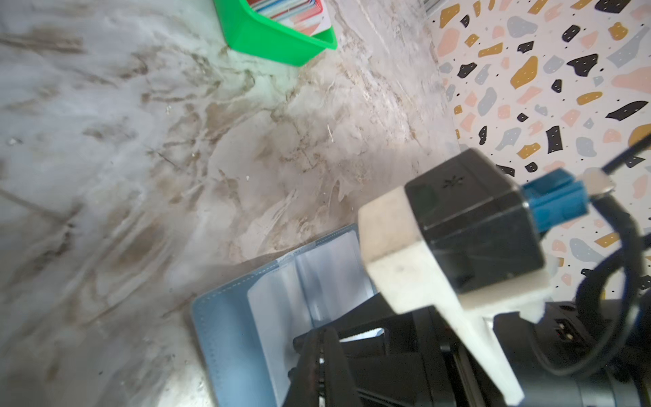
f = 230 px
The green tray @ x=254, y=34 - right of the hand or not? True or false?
false
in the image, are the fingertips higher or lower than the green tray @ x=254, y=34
The fingertips are lower in the image.
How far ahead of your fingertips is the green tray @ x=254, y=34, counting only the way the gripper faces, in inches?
About 5.4 in along the axis.
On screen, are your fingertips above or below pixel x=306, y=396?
In the picture, the fingertips are above pixel x=306, y=396.
